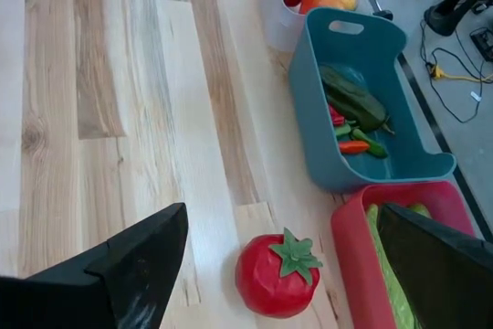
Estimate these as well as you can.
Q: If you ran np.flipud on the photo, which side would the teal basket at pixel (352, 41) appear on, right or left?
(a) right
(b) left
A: a
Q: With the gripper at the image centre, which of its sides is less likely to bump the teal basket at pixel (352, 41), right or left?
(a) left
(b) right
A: a
